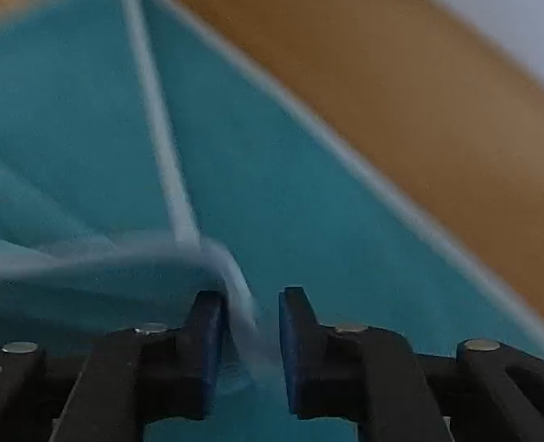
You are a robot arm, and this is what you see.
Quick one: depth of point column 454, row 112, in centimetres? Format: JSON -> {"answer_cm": 24.5}
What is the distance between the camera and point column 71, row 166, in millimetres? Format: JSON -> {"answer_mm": 237}
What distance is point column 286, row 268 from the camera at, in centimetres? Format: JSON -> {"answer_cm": 21.2}
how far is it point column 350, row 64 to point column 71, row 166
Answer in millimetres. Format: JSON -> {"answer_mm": 129}
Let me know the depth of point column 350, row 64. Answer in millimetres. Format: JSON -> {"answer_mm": 260}
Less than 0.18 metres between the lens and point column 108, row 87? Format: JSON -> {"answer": false}
